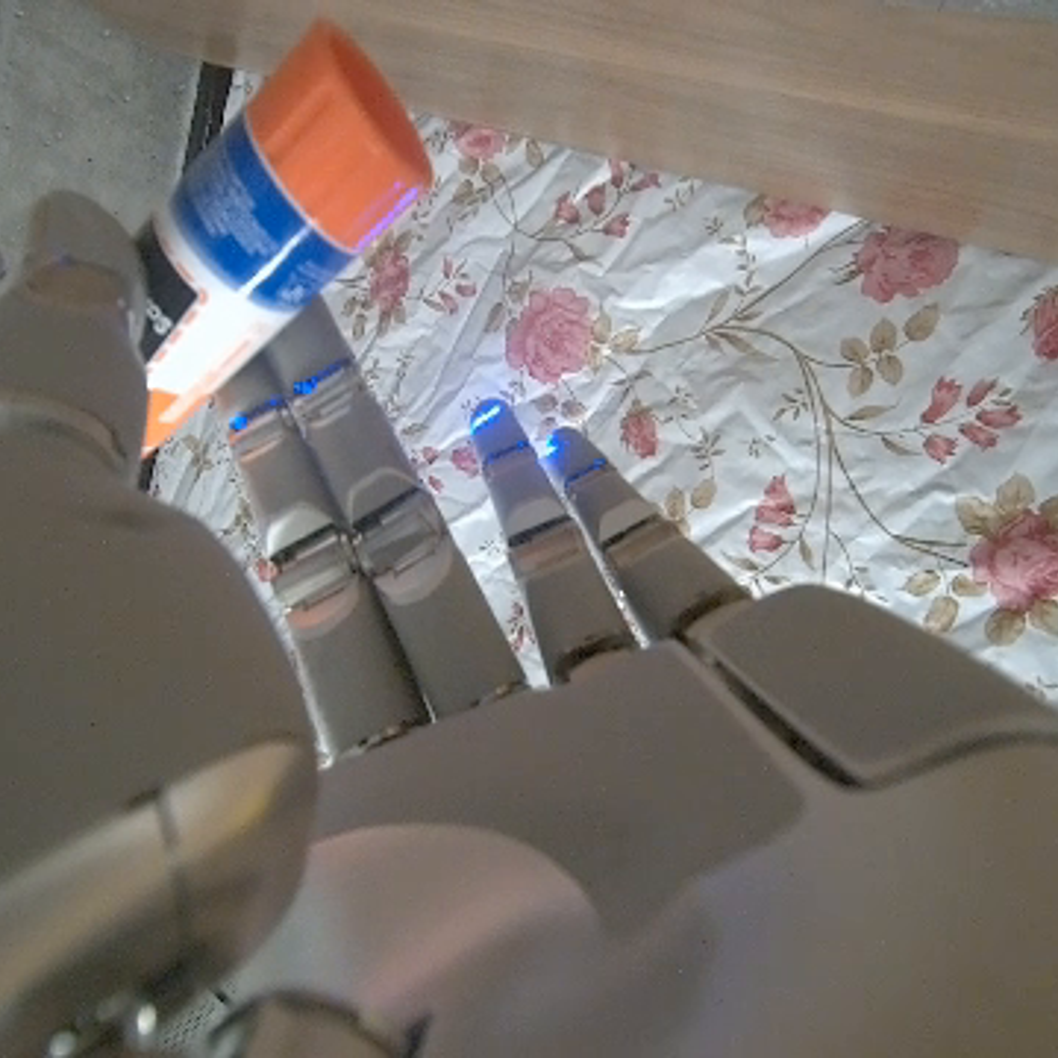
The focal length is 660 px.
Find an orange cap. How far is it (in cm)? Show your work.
Pixel: (327, 119)
Edges: (283, 184), (389, 90)
Size in pixels = √((389 - 283)² + (184 - 90)²) = 142 px
Real size ≈ 2.1 cm
Distance from the camera = focal length × real size / size in pixels = 660 × 2.1 / 142 = 9.8 cm
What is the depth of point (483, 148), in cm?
60.9
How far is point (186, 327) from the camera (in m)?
0.114
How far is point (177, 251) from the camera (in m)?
0.108
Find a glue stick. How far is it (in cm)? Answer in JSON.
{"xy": [295, 189], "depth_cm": 10.2}
